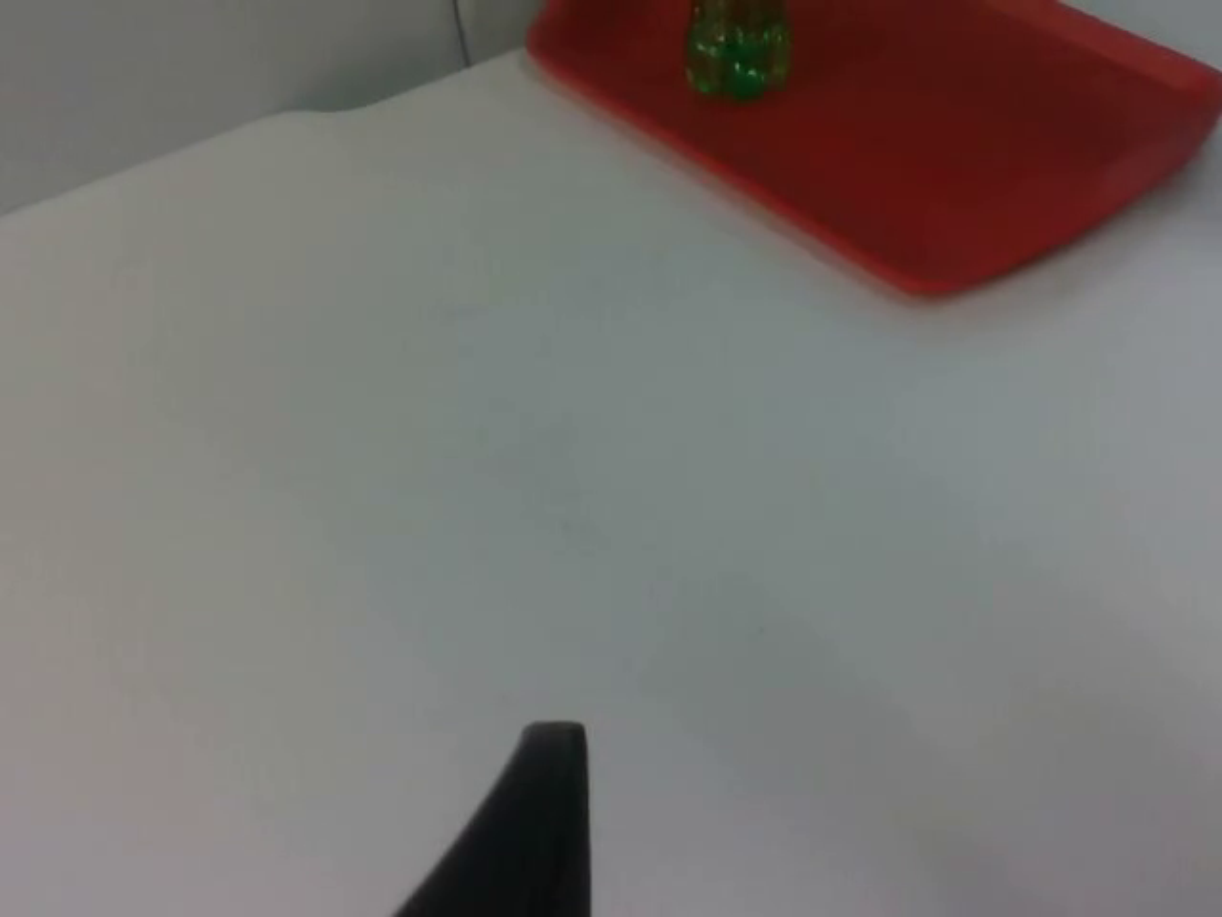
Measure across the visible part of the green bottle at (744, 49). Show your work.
True size: about 6.1 cm
Opposite edges: (686, 49), (791, 49)
Size in the image = 791 - 686 = 105 px
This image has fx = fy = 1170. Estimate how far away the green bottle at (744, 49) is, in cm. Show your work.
Depth = focal length * true size / size in the image = 1170 * 6.1 / 105 = 68.0 cm
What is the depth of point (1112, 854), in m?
0.394
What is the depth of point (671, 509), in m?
0.503
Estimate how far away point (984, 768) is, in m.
0.416
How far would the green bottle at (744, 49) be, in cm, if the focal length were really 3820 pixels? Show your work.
Depth = focal length * true size / size in the image = 3820 * 6.1 / 105 = 221.9 cm
